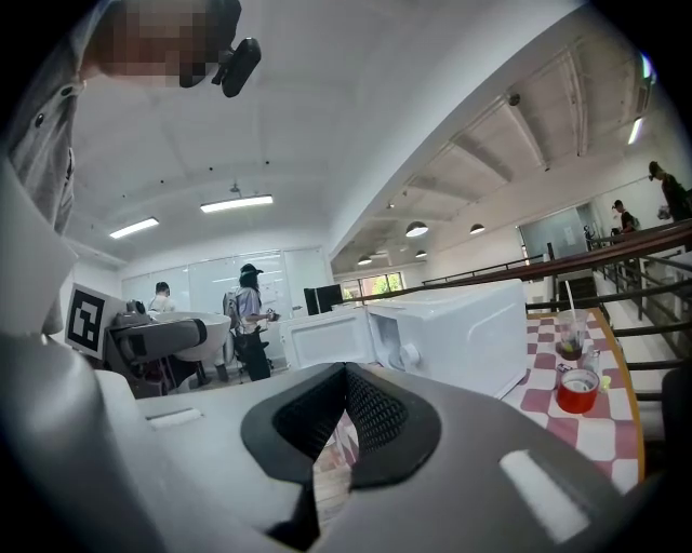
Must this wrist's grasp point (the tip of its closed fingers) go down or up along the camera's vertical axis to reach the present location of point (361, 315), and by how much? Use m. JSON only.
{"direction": "down", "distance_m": 0.093}

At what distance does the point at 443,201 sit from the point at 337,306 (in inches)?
192.91

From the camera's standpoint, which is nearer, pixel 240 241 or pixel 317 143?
pixel 317 143

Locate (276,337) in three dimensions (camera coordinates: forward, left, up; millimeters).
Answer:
(3174, 1464, -1236)

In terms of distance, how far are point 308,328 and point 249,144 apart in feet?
10.089

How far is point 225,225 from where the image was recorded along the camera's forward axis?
126.55 inches

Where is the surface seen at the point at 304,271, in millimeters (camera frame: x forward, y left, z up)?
(3656, 951, 161)

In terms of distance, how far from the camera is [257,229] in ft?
11.255

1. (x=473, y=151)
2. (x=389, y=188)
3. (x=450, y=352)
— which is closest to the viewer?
(x=450, y=352)

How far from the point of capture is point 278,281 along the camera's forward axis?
11.347 ft

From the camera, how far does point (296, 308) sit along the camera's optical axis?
3.501 metres

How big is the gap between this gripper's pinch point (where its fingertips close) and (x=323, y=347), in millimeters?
553

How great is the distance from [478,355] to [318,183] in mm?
3829

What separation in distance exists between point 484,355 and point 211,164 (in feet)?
12.585

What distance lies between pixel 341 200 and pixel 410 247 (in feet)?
13.055

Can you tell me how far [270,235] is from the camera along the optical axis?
3506 mm

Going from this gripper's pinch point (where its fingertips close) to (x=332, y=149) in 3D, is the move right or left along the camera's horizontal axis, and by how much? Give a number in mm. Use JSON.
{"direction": "left", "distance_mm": 241}

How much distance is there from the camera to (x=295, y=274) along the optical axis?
3.589m

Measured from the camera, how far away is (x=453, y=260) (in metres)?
5.242

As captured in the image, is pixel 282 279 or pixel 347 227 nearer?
pixel 347 227

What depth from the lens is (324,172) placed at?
9.719ft

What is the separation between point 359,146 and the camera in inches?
72.46

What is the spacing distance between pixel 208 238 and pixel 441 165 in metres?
5.776

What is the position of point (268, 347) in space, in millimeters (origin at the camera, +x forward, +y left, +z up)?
(3095, 1619, -1437)

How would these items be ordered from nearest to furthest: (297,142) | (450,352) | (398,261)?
(450,352) → (297,142) → (398,261)

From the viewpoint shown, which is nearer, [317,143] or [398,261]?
[317,143]

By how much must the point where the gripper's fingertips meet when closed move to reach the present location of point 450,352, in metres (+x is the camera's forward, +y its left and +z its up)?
(0.111, -0.170, -0.063)
